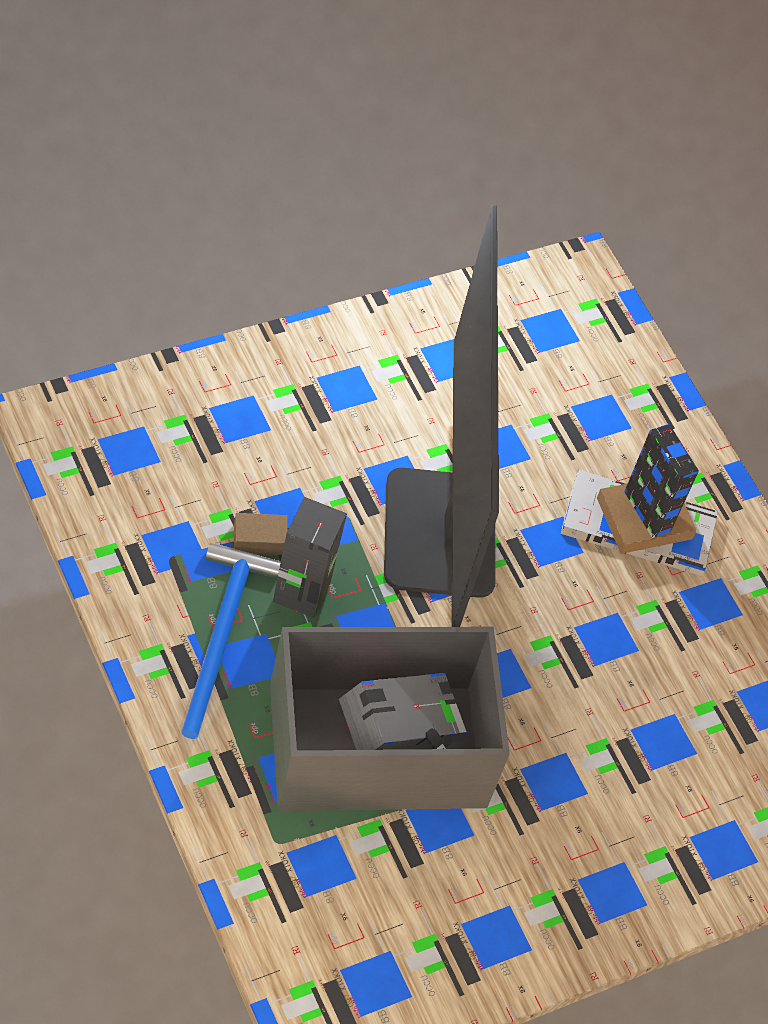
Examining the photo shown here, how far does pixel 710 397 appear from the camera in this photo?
484.8 cm

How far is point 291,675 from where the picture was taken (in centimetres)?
311.4

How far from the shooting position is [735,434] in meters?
4.803

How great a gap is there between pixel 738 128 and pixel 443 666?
7.969 ft

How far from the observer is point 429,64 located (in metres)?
5.267

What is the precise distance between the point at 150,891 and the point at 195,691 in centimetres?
91.7

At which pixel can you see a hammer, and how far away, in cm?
(223, 625), 330.9 cm

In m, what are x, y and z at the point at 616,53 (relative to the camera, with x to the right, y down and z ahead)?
(0.550, -1.085, 5.375)

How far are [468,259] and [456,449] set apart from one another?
5.488 ft

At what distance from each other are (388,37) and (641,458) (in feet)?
7.103

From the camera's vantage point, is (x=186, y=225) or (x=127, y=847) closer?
(x=127, y=847)

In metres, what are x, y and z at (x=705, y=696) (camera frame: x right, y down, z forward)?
(0.480, 0.275, 3.391)

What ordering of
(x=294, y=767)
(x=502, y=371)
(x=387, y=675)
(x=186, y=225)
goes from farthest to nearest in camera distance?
1. (x=186, y=225)
2. (x=502, y=371)
3. (x=387, y=675)
4. (x=294, y=767)

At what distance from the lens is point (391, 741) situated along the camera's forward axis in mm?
3108

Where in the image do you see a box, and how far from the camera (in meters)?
[260,533], 3.395 meters

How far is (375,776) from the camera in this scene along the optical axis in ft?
10.236

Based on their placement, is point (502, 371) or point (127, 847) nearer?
point (502, 371)

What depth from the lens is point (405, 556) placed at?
343.8cm

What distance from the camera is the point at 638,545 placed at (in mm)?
3476
